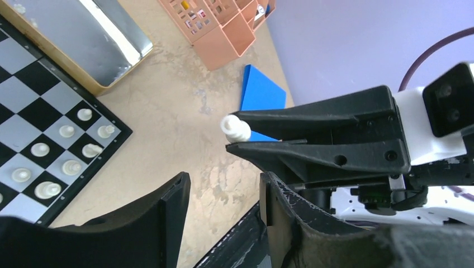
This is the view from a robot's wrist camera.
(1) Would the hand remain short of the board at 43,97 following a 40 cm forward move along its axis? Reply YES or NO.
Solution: NO
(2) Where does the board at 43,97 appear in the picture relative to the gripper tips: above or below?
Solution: Above
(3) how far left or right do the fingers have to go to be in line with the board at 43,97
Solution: Left: 23.2 cm
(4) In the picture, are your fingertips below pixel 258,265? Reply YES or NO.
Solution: NO
